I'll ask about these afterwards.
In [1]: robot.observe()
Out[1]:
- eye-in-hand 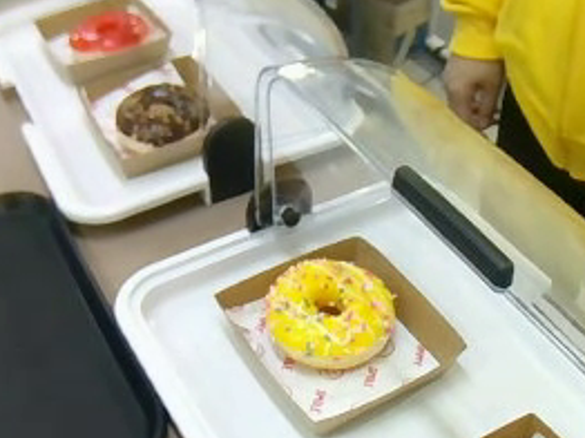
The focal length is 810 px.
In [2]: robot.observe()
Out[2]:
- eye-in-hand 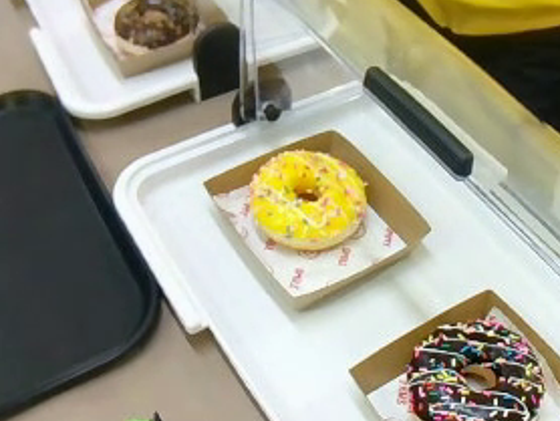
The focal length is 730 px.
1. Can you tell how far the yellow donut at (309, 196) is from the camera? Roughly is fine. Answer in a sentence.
The estimated depth of the yellow donut at (309, 196) from the camera is 592 millimeters.
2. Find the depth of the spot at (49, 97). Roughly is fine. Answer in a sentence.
Measured from the camera, the spot at (49, 97) is 714 millimeters away.
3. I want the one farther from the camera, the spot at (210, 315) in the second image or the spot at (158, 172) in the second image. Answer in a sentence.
Between the spot at (210, 315) in the second image and the spot at (158, 172) in the second image, the one lying at greater depth is the spot at (158, 172) in the second image.
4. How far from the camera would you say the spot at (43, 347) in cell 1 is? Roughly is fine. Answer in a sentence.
The spot at (43, 347) in cell 1 is at a depth of 606 millimeters.
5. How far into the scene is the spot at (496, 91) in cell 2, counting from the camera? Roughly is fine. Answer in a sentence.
The depth of the spot at (496, 91) in cell 2 is 450 millimeters.
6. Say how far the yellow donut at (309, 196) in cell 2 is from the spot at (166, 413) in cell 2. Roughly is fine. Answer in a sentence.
The real-world distance between the yellow donut at (309, 196) in cell 2 and the spot at (166, 413) in cell 2 is approximately 209 millimeters.
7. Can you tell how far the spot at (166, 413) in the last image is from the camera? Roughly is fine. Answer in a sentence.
In camera coordinates, the spot at (166, 413) in the last image has a depth of 497 millimeters.
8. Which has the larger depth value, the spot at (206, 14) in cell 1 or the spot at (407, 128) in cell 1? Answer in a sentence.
Between the spot at (206, 14) in cell 1 and the spot at (407, 128) in cell 1, the more distant from the lens is the spot at (206, 14) in cell 1.
